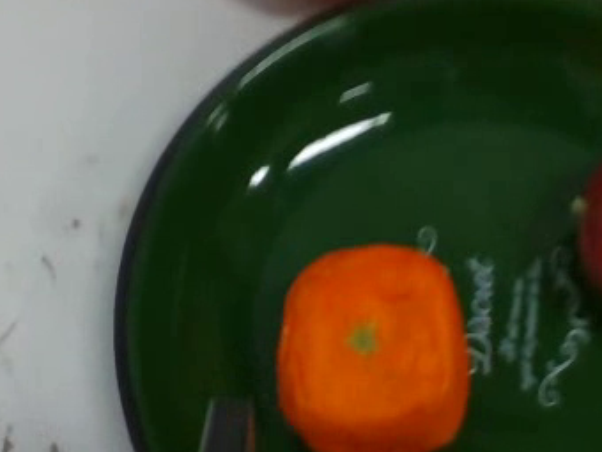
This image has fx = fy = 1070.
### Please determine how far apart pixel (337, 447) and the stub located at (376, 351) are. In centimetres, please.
3.0 centimetres

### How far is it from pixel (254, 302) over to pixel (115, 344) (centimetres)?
4.7 centimetres

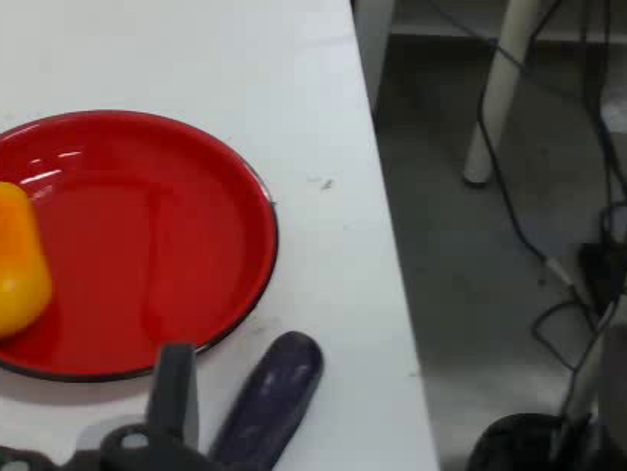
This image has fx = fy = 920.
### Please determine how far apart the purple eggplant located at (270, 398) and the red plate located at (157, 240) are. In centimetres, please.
16.7 centimetres

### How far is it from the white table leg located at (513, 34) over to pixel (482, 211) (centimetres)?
30.5 centimetres

